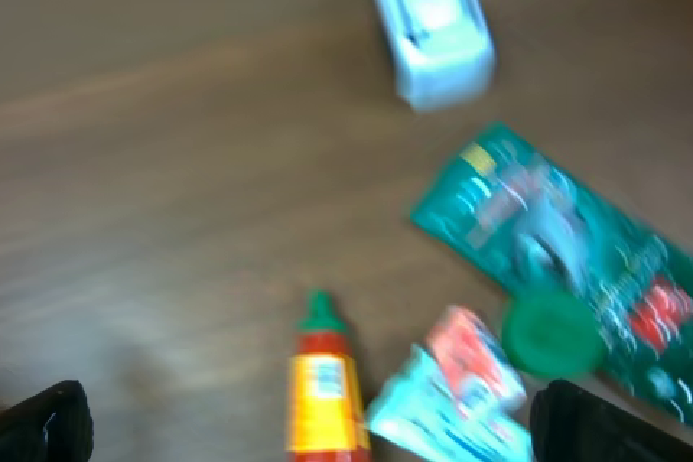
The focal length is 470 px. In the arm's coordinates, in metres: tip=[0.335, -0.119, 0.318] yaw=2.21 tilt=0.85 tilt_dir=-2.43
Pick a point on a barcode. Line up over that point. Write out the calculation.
Barcode: pixel (325, 376)
Where the gripper would land: (342, 425)
Offset right in the picture ≈ -0.013 m
Offset up in the picture ≈ 0.037 m
Picture right, in the arm's axes = (cos(yaw), sin(yaw)) = (cos(2.21), sin(2.21)) = (-0.597, 0.803)
Picture up, in the arm's axes = (-sin(yaw), cos(yaw)) = (-0.803, -0.597)
Move = offset right × picture right + offset up × picture up = -0.013 × (-0.597, 0.803) + 0.037 × (-0.803, -0.597) = (-0.022, -0.033) m
New position = tip + move = (0.335, -0.119) + (-0.022, -0.033) = (0.313, -0.152) m
Distance to move = √((-0.022)² + (-0.033)²) = 0.040 m
Lined up before moving (within 0.02 m)? 0.040 ≥ 0.02, so no
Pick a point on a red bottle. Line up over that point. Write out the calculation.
Red bottle: pixel (328, 439)
Where the gripper would land: (342, 425)
Offset right in the picture ≈ -0.011 m
Offset up in the picture ≈ -0.009 m
Picture right, in the arm's axes = (cos(yaw), sin(yaw)) = (cos(2.21), sin(2.21)) = (-0.597, 0.803)
Picture up, in the arm's axes = (-sin(yaw), cos(yaw)) = (-0.803, -0.597)
Move = offset right × picture right + offset up × picture up = -0.011 × (-0.597, 0.803) + (-0.009) × (-0.803, -0.597) = (0.014, -0.003) m
New position = tip + move = (0.335, -0.119) + (0.014, -0.003) = (0.349, -0.122) m
Distance to move = √(0.014² + (-0.003)²) = 0.014 m
Lined up before moving (within 0.02 m)? 0.014 < 0.02, so yes
